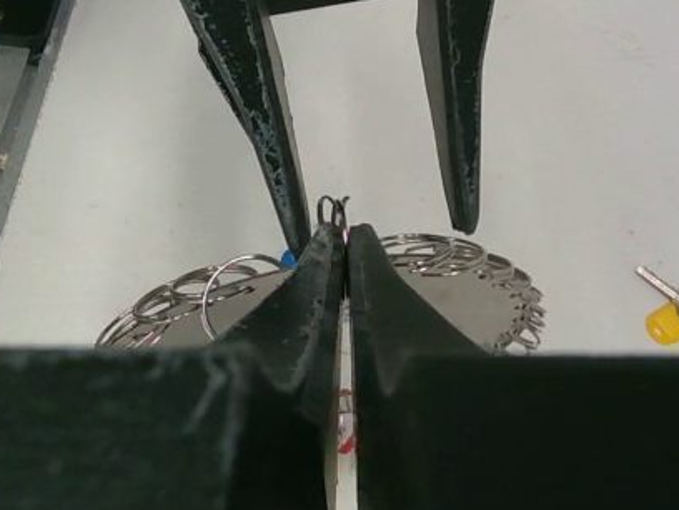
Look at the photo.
How far would my fingertips travel in a straight line to get to the yellow-tagged key near (668, 327)? In cm, please. -> about 33.5 centimetres
